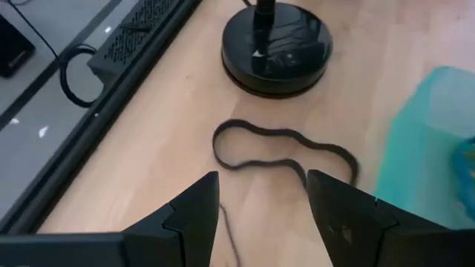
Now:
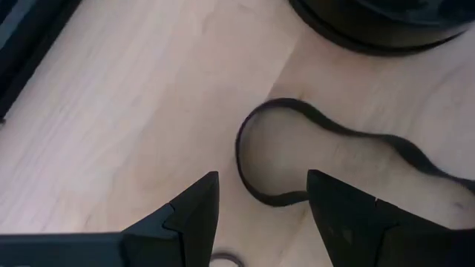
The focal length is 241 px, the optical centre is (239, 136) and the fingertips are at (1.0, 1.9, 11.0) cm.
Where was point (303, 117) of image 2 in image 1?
[245, 129]
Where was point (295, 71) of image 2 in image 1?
[239, 110]
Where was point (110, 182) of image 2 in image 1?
[149, 171]
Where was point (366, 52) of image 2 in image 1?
[273, 97]
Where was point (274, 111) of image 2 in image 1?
[231, 128]
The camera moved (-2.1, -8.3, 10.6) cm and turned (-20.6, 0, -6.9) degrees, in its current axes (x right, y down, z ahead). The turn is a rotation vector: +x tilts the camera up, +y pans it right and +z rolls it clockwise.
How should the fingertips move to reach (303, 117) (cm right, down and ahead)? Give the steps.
Match in image 1: (245, 129)
Lens distortion: small
With the camera's turn undone = (245, 129) rotated by (20.6, 0, 6.9) degrees = (252, 38)
Disparity in y = 38 - 117 = -79 px
Pixels from centre = 38 - 136 = -98 px
Depth = (focal length * move down - pixels from centre * move ahead) / disparity = (241 * (-8.3) - (-98) * 10.6) / (-79) = (-2000.3 - (-1038.8)) / (-79) = -961.5 / (-79) = 12.2 cm
Right of the camera = (x - centre x) * depth / focal length = (303 - 239) * 12.2 / 241 = 3.2 cm
Down from the camera = (y - centre y) * depth / focal length = (117 - 136) * 12.2 / 241 = -1.0 cm
Offset = (right, down, depth) - fingertips = (3.2, -1.0, 12.2) - (1.0, 1.9, 11.0) = (2.2, -2.9, 1.2) cm
Between the fingers? no
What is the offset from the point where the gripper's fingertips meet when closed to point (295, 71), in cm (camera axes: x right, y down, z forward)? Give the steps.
Match in image 1: (239, 110)
Lens distortion: small
With the camera's turn undone = (239, 110) rotated by (20.6, 0, 6.9) degrees = (248, 15)
Disparity in y = 15 - 71 = -56 px
Pixels from centre = 15 - 136 = -121 px
Depth = (focal length * move down - pixels from centre * move ahead) / disparity = (241 * (-8.3) - (-121) * 10.6) / (-56) = (-2000.3 - (-1282.6)) / (-56) = -717.7 / (-56) = 12.8 cm
Right of the camera = (x - centre x) * depth / focal length = (295 - 239) * 12.8 / 241 = 3.0 cm
Down from the camera = (y - centre y) * depth / focal length = (71 - 136) * 12.8 / 241 = -3.5 cm
Offset = (right, down, depth) - fingertips = (3.0, -3.5, 12.8) - (1.0, 1.9, 11.0) = (2.0, -5.4, 1.8) cm
Between the fingers? no
